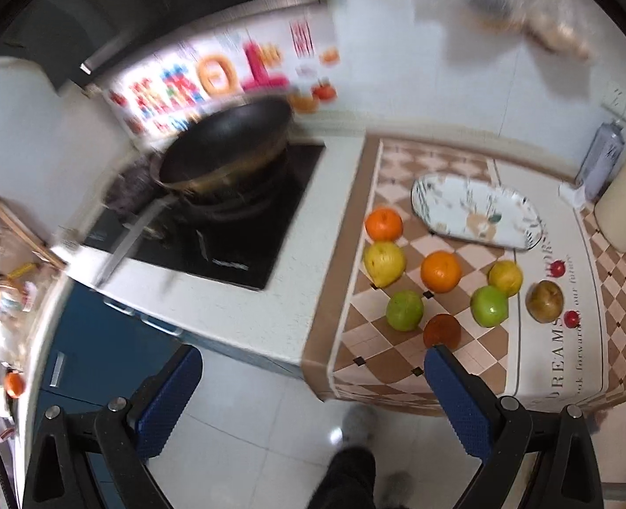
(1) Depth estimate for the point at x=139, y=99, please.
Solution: 67cm
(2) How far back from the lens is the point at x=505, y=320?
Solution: 33cm
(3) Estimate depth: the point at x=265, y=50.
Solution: 50cm
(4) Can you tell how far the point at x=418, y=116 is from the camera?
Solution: 56cm
